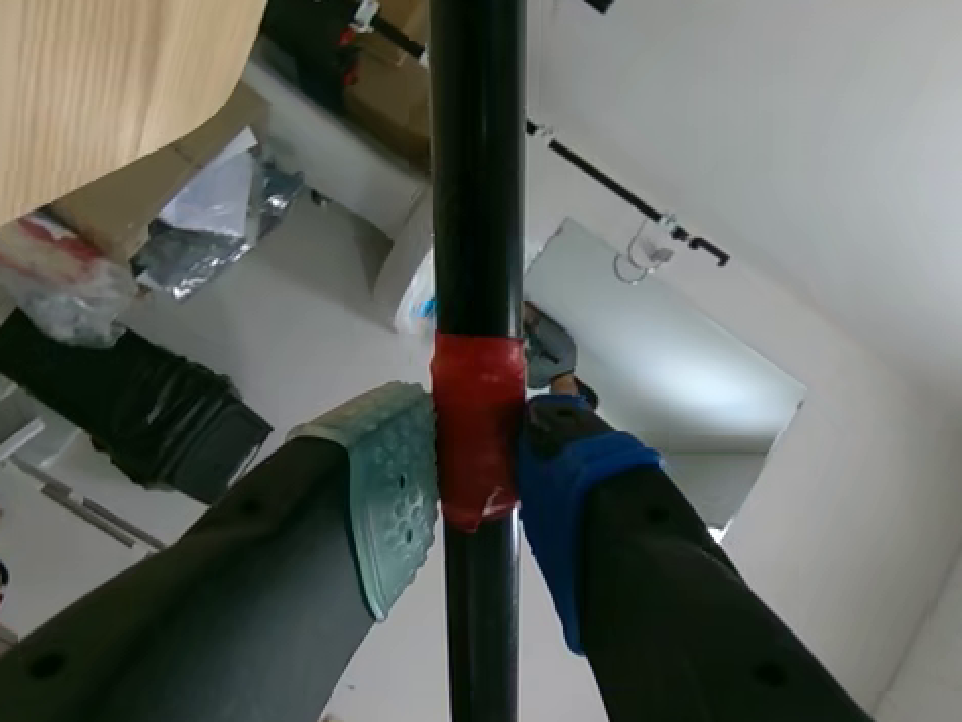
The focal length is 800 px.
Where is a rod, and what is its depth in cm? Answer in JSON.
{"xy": [476, 173], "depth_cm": 10.5}
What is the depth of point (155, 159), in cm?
161.5
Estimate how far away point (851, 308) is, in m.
2.299
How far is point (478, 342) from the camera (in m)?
0.114
